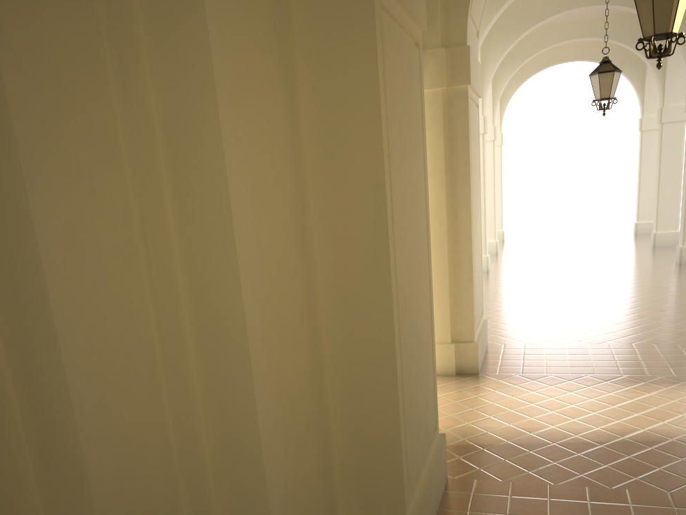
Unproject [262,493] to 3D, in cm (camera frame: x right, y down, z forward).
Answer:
(-39, 115, 286)

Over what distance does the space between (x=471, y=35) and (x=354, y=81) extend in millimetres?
5057

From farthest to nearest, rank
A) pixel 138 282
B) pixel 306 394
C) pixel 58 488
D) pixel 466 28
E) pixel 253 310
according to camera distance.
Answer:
pixel 466 28
pixel 306 394
pixel 253 310
pixel 138 282
pixel 58 488

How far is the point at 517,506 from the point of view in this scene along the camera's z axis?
4.57 metres

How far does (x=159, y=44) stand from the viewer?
2.70 meters

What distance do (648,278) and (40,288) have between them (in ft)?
46.4

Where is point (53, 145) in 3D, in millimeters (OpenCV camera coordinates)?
(-1005, -380, 2210)

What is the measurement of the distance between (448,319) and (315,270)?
4.62m

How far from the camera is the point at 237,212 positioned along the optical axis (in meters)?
2.75

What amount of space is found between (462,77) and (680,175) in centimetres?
1385

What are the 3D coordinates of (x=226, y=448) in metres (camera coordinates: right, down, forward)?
(-0.57, 0.93, 2.88)

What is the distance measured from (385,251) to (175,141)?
134 centimetres

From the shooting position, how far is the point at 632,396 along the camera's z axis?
22.0ft

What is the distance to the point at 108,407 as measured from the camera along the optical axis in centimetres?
233

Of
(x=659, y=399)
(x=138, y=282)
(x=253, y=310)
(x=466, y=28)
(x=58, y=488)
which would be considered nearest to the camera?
(x=58, y=488)

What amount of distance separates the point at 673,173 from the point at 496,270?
6.38 meters

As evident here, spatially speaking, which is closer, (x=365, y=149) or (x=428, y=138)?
(x=365, y=149)

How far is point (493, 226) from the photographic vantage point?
20315 mm

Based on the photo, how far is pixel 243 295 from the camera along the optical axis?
2751mm

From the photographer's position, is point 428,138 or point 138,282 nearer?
point 138,282

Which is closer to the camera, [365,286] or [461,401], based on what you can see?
[365,286]

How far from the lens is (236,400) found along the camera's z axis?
2828 millimetres

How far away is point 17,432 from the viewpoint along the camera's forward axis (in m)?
2.21
